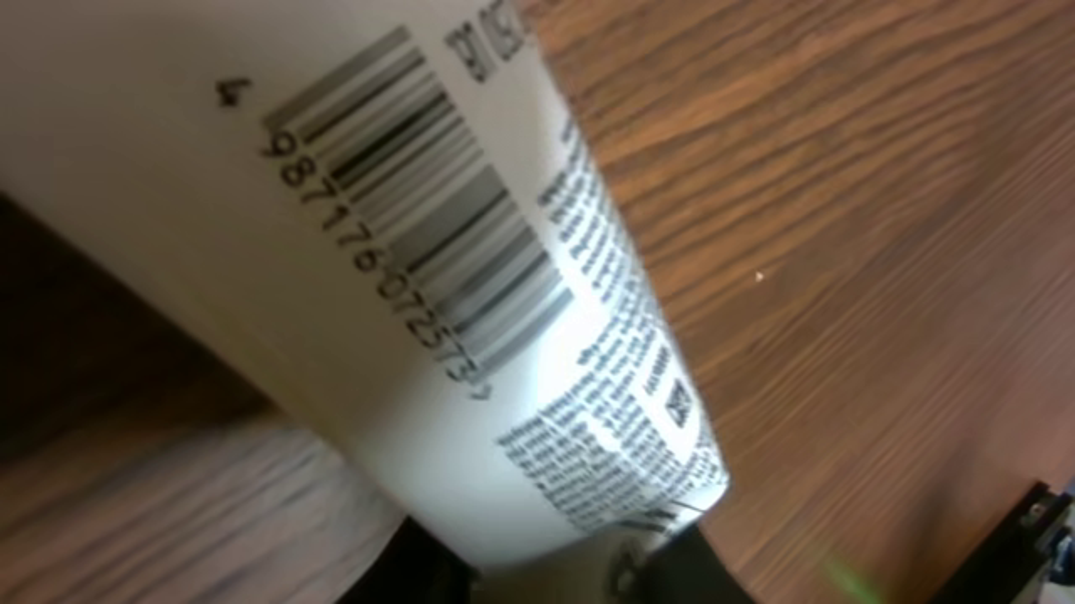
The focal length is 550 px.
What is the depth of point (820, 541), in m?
0.223
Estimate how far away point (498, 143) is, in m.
0.050
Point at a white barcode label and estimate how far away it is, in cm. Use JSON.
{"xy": [375, 143], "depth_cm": 4.4}
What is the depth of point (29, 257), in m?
0.069
